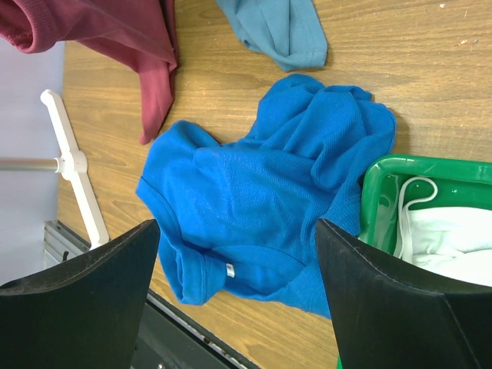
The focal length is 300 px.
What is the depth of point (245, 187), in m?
0.28
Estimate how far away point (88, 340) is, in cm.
8.3
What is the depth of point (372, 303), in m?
0.08
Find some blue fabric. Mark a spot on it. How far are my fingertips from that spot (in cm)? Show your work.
Where the fingertips would meet: at (235, 226), depth ≈ 14.9 cm
Blue fabric: at (241, 204), depth ≈ 29.4 cm
Ahead = object depth − fingertip depth = 29.4 − 14.9 = 14.5 cm
Right of the fingertips ≈ 0.0 cm
Down from the fingertips ≈ -0.2 cm
Total distance = √(ahead² + right² + down²) = √(14.5² + 0.0² + (-0.2)²) = 14.5 cm
